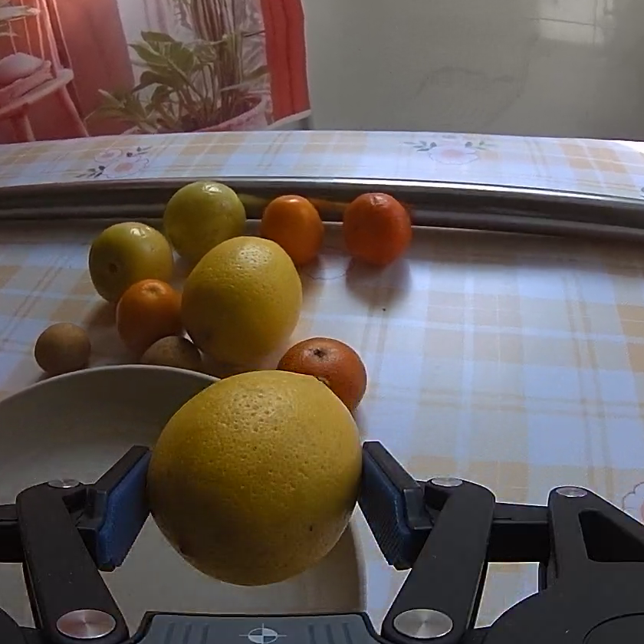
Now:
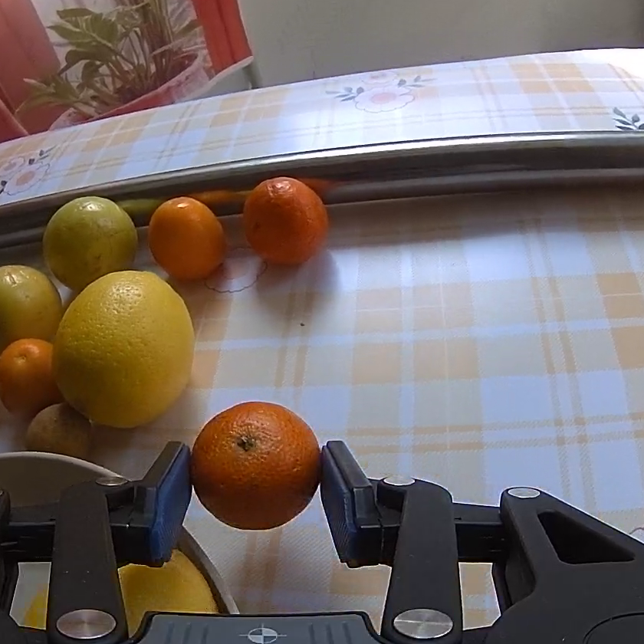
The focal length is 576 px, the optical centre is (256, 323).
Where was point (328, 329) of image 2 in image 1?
[405, 315]
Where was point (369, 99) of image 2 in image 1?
[441, 153]
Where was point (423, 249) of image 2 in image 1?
[483, 269]
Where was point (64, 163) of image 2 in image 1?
[163, 161]
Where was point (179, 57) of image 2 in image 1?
[244, 99]
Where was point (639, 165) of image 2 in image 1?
out of view
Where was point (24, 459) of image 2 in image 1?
[148, 371]
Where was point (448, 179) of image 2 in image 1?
[507, 219]
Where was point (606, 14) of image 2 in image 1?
[643, 120]
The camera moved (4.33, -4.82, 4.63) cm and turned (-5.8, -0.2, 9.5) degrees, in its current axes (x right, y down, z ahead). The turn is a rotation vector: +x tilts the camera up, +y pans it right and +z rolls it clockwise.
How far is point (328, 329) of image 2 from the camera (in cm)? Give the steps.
In image 1: (405, 315)
Lens distortion: small
With the camera's turn undone = (405, 315) rotated by (5.8, 0.2, -9.5) degrees = (400, 232)
Shift in y = 232 - 329 = -97 px
Pixels from centre = 232 - 323 = -91 px
Depth = (focal length * move down - pixels from centre * move ahead) / shift = (576 * (-4.82) - (-91) * 4.63) / (-97) = (-2776.32 - (-421.33)) / (-97) = -2354.99 / (-97) = 24.3 cm
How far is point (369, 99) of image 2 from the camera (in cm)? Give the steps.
In image 1: (441, 153)
Lens distortion: too large to triangulate
Depth ~ 35.2 cm
